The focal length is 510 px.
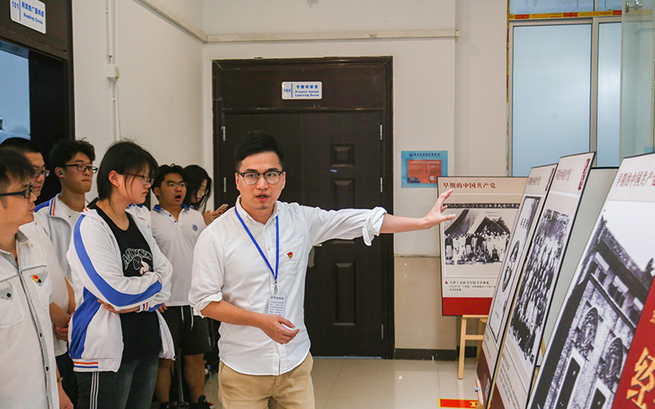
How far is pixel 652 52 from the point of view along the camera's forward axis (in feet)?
8.55

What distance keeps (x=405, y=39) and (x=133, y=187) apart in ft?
10.1

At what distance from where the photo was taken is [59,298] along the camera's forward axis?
7.00 ft

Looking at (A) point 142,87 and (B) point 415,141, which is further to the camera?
(B) point 415,141

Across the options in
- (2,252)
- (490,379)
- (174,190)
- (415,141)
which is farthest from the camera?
(415,141)

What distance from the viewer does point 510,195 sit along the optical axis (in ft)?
13.2

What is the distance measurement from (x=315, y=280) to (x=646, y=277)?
382cm

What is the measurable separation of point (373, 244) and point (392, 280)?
36cm

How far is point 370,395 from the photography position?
3660mm

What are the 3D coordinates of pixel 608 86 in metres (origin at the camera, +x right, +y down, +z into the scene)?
(2.43, -1.02, 4.39)

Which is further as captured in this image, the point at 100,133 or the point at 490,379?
the point at 100,133

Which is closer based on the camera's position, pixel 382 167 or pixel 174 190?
pixel 174 190

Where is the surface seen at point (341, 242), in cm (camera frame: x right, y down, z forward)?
(12, 34, 449)

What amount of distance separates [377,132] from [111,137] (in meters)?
2.22

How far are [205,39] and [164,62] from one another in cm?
89

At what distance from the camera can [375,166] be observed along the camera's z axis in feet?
14.6

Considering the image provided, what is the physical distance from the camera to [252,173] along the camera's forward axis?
174 cm

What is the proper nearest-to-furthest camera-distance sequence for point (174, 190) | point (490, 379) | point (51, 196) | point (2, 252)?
1. point (2, 252)
2. point (490, 379)
3. point (51, 196)
4. point (174, 190)

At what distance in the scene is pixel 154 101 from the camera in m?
3.59

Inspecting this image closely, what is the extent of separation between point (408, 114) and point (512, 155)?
100 centimetres

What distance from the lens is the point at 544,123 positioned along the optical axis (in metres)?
4.49

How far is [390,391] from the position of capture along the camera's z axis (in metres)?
3.74

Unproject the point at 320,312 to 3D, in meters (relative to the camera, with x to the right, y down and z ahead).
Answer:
(-0.06, 0.95, 4.51)
